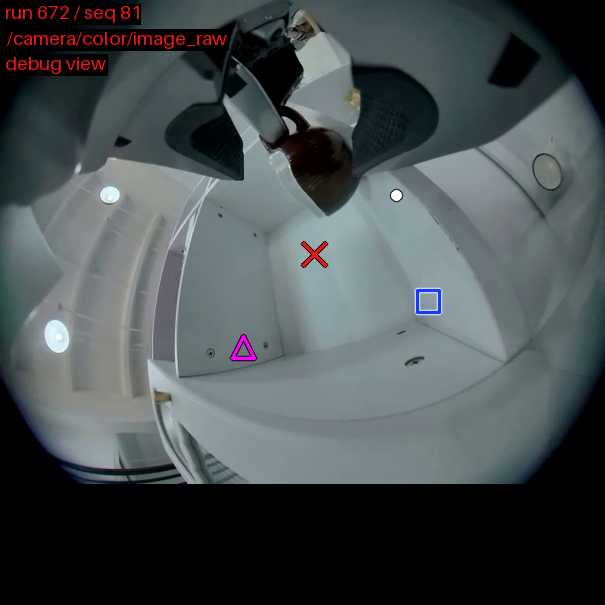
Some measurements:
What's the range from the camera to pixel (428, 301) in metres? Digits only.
0.200
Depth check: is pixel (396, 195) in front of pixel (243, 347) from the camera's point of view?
no
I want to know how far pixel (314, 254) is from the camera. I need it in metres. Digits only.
0.373
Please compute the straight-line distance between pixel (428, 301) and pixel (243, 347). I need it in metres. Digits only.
0.364
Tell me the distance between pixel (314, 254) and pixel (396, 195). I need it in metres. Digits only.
0.261
